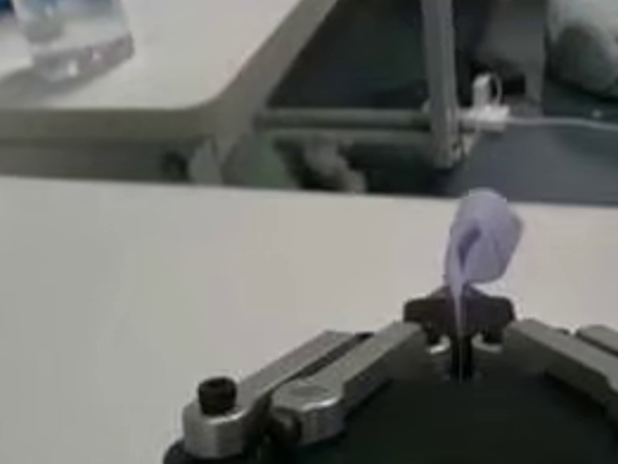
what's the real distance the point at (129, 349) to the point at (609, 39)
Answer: I'd say 5.8 ft.
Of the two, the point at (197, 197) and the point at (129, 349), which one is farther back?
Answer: The point at (197, 197).
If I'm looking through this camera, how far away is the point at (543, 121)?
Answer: 6.4 ft.
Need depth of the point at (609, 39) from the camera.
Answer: Close to 6.0 ft.
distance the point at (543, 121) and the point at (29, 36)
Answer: Just about 5.3 ft.
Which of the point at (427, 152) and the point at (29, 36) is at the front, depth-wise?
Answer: The point at (29, 36), it seems.
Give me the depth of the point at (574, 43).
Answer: Depth: 6.3 ft.
